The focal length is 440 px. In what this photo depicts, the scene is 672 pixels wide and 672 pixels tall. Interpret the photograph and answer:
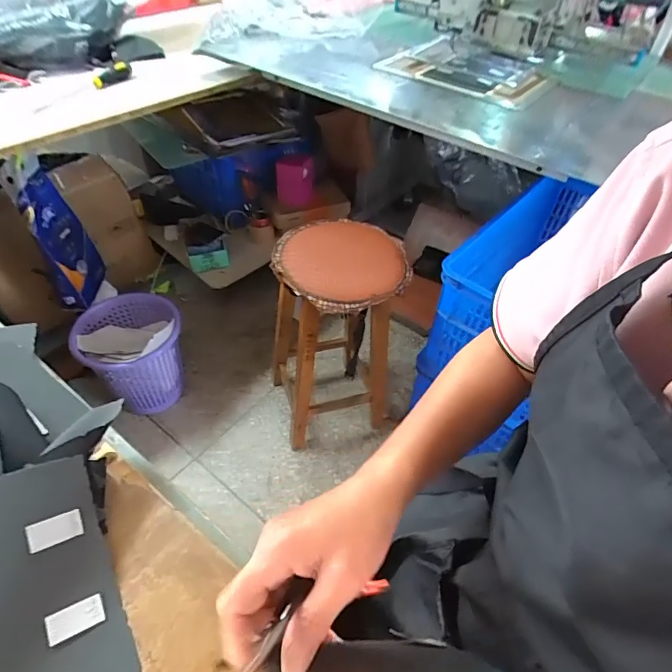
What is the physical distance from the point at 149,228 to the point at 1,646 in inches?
74.02

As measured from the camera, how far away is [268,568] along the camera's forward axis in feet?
0.76

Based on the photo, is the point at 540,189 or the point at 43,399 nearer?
the point at 43,399

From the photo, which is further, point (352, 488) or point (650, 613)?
point (352, 488)

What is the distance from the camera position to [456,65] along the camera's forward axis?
3.442ft

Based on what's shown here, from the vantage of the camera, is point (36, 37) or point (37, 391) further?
point (36, 37)

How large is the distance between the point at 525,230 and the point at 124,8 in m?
2.00

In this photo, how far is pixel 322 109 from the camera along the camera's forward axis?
1486 millimetres

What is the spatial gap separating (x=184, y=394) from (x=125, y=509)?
46.44 inches

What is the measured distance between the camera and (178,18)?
1.51 meters

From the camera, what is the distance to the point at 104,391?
1.53 meters

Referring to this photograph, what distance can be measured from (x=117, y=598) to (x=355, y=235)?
0.86 metres

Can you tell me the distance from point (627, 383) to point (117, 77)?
5.545ft

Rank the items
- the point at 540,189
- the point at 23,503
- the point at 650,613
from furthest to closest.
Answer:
the point at 540,189 → the point at 23,503 → the point at 650,613

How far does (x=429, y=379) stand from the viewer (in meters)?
1.11

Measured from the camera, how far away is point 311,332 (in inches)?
39.74

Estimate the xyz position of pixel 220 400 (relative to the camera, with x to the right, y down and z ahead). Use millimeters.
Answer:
(-376, 210, 1443)

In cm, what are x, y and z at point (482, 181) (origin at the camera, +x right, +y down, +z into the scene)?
(42.4, -44.6, 128.4)

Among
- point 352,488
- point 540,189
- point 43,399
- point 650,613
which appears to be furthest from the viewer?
point 540,189

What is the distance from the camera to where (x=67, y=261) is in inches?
52.65

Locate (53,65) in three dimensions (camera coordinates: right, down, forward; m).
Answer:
(-0.963, -0.924, 1.518)

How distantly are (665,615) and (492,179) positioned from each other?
1.30 m

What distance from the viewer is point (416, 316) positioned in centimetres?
172.8
